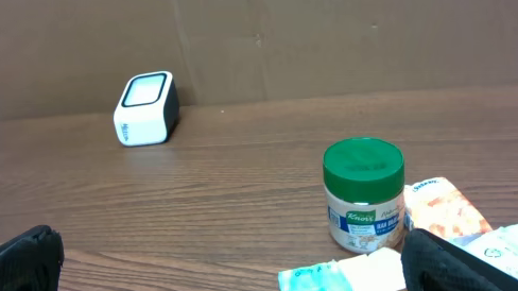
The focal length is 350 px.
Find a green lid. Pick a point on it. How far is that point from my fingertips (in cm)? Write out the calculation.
Where the fingertips would meet: pixel (238, 245), depth ≈ 9.5 cm
Green lid: pixel (363, 163), depth ≈ 28.3 cm
Forward = object depth - fingertip depth = 28.3 - 9.5 = 18.8 cm
Right of the fingertips ≈ 10.3 cm
Down from the fingertips ≈ 0.2 cm
Distance = √(forward² + right² + down²) = √(18.8² + 10.3² + 0.2²) = 21.4 cm
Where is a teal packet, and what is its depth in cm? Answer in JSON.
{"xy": [313, 285], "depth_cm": 24.9}
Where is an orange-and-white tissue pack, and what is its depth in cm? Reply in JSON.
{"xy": [444, 214], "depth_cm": 29.2}
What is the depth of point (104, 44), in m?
0.704
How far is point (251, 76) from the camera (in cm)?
63.9
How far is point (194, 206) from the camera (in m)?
0.407
